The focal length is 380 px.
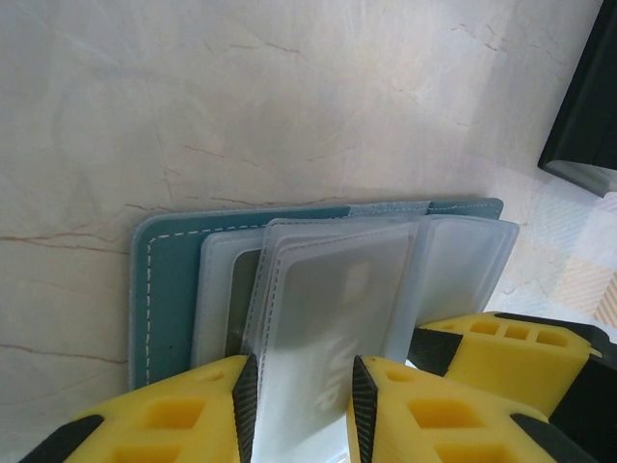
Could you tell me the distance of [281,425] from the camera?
0.372 ft

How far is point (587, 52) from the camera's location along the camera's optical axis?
18.6 cm

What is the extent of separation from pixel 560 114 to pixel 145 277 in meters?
0.21

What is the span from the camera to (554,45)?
164 millimetres

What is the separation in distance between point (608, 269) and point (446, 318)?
1.609ft

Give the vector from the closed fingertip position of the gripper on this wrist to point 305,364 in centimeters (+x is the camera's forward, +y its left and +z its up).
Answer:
(1.5, 0.0, -0.2)

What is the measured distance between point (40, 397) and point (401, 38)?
4.67 inches

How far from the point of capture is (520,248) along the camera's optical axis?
0.23 meters

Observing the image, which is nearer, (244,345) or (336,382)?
(244,345)

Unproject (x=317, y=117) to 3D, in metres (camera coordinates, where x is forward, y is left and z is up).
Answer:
(0.093, -0.004, 0.028)

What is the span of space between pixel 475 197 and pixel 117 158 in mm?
147

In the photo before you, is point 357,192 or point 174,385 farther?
point 357,192

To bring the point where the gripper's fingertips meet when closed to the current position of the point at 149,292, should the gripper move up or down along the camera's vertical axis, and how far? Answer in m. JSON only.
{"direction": "up", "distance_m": 0.023}

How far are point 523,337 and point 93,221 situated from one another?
15.4cm

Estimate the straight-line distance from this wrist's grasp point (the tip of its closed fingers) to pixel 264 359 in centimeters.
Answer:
1.2

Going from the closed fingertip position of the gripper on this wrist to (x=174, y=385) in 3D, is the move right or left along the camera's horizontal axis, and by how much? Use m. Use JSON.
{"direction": "left", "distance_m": 0.026}

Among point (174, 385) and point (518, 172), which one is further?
point (518, 172)

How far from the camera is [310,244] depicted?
92mm

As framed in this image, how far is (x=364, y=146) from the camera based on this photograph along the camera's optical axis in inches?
4.23

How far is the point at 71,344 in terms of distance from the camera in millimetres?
73

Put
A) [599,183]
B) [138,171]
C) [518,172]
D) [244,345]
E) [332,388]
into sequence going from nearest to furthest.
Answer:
[138,171], [244,345], [332,388], [518,172], [599,183]

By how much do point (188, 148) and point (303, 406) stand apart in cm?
8.5

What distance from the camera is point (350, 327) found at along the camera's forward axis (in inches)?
4.66

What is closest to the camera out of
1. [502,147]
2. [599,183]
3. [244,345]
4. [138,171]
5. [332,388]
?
[138,171]

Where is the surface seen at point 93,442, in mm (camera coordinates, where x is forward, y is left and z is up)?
(56, 31, -31)

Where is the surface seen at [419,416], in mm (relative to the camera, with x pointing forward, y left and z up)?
(70, -22, -34)

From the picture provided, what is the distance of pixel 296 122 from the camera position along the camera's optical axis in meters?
0.09
